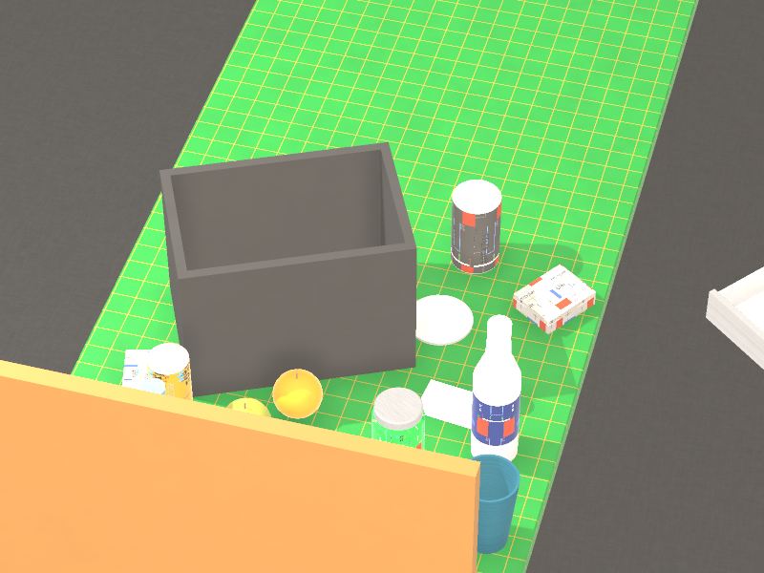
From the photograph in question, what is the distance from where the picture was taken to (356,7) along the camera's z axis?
3790 millimetres

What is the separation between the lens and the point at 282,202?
10.759 feet

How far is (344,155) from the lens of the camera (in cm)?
323.8

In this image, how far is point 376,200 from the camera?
10.848ft

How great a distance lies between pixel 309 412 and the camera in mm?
3185

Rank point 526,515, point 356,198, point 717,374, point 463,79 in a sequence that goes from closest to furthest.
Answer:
1. point 526,515
2. point 356,198
3. point 463,79
4. point 717,374

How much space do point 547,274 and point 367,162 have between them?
0.983ft

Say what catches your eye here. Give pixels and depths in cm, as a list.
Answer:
- can (476, 226): 332.2 cm
- bottle (496, 394): 305.7 cm

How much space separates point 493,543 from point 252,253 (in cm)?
55.7

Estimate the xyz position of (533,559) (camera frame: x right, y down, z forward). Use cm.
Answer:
(25.3, 45.6, 417.0)

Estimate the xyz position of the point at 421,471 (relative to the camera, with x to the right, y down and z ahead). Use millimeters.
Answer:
(39, 180, 2430)

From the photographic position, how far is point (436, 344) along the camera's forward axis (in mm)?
3299

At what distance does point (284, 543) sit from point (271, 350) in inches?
25.75

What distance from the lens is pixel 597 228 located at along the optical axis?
3453 mm

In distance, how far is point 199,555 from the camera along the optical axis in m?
2.630

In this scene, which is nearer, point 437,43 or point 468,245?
point 468,245

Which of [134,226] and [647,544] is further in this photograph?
[134,226]

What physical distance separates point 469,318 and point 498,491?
1.142ft
